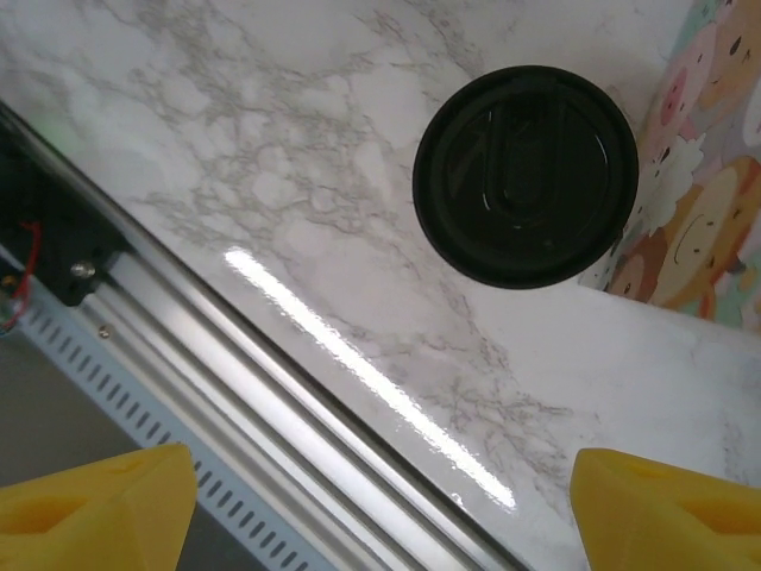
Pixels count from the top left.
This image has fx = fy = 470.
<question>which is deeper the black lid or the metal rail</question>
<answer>The metal rail</answer>
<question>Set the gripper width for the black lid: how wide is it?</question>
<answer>8.7 cm</answer>
